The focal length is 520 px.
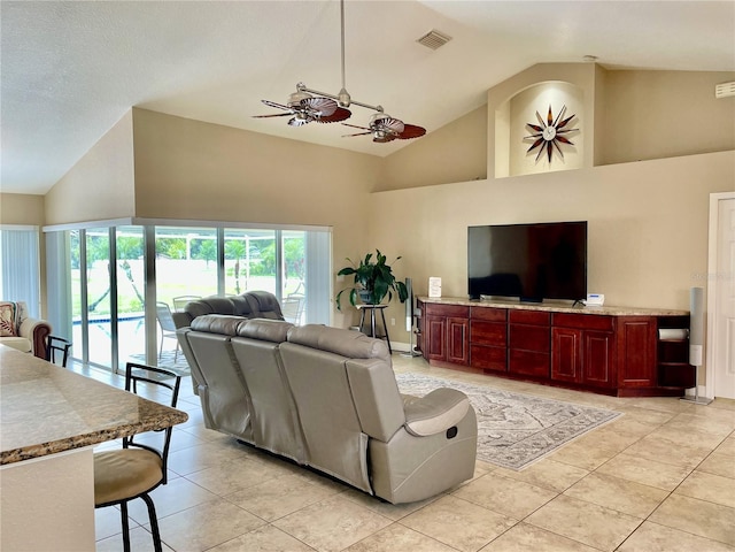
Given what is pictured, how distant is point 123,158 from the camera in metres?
6.14

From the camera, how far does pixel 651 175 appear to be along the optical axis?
226 inches

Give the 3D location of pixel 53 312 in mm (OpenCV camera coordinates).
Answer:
(-4797, 552, 7945)

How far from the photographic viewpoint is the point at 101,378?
6.44 metres

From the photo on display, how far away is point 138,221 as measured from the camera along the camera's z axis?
5977 millimetres

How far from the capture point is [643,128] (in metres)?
6.18

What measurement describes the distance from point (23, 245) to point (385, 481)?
286 inches

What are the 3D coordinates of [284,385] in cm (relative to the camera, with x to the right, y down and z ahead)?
(-55, 72, 342)

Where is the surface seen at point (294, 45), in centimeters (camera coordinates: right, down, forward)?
(-75, -236, 532)

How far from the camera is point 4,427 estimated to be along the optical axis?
5.04ft

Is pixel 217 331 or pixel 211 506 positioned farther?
pixel 217 331

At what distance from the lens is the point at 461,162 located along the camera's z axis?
7.93 m

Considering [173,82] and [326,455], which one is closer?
[326,455]

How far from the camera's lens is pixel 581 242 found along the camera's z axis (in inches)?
236

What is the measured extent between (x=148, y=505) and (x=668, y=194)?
5.76 metres

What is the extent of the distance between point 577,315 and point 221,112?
4.88 m

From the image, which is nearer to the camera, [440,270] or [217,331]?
[217,331]

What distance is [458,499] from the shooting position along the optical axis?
3.26 metres

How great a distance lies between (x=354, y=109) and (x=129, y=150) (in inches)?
112

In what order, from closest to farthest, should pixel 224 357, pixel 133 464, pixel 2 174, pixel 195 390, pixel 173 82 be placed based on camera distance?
pixel 133 464
pixel 224 357
pixel 195 390
pixel 173 82
pixel 2 174

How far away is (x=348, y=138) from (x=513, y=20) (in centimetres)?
329

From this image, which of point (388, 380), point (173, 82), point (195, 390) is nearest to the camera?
point (388, 380)

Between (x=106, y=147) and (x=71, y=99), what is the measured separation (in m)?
1.00
